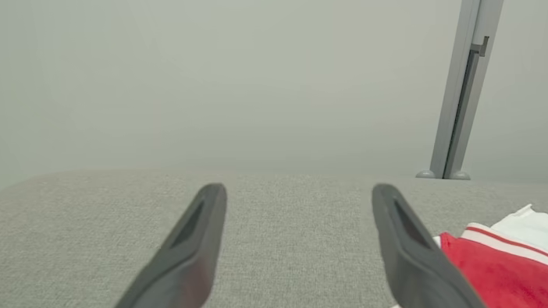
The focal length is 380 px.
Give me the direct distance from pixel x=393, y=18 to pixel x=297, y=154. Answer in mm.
approximately 303 millimetres

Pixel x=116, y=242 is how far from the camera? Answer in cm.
approximately 33.8 centimetres

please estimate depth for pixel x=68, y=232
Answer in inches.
approximately 14.1 inches

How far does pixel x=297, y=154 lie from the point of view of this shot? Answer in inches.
approximately 29.8 inches

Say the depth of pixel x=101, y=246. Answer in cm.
approximately 33.5 centimetres

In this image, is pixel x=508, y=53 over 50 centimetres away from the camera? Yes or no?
yes

